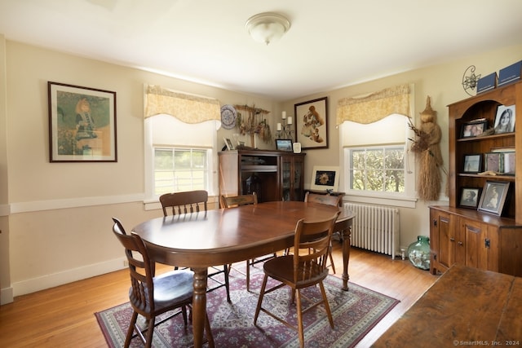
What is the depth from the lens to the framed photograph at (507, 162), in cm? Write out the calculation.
Opposite edges: (508, 151), (508, 174)
Actual size parallel to the image plane ≈ 21.5 cm
Size in pixels = 174 - 151 = 23 px
Focal length ≈ 260 px
Distance from the camera = focal length * actual size / size in pixels = 260 * 21.5 / 23 = 243.0 cm
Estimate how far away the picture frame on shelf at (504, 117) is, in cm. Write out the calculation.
Opposite edges: (504, 105), (504, 133)
Actual size parallel to the image plane ≈ 25.2 cm
Size in pixels = 133 - 105 = 28 px
Distance from the camera = focal length * actual size / size in pixels = 260 * 25.2 / 28 = 234.0 cm
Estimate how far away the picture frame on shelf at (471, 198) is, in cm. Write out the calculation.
Opposite edges: (459, 198), (480, 198)
Actual size parallel to the image plane ≈ 21.5 cm
Size in pixels = 480 - 459 = 21 px
Distance from the camera = focal length * actual size / size in pixels = 260 * 21.5 / 21 = 266.2 cm
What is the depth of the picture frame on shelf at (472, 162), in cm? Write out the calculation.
Opposite edges: (463, 163), (482, 163)
Actual size parallel to the image plane ≈ 19.8 cm
Size in pixels = 482 - 463 = 19 px
Distance from the camera = focal length * actual size / size in pixels = 260 * 19.8 / 19 = 270.9 cm
